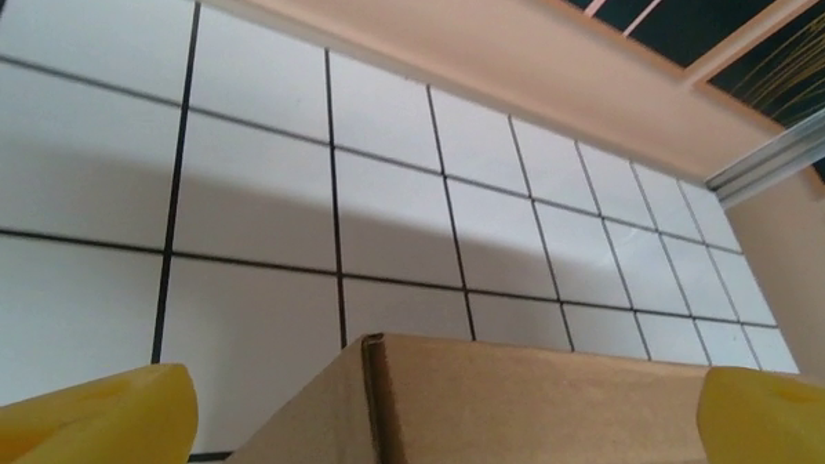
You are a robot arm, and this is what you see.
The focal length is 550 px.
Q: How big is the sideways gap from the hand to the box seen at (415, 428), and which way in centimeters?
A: Left 0.7 centimetres
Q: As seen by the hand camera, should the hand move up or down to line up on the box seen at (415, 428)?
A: Down
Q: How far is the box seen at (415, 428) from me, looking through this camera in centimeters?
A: About 13.6 centimetres
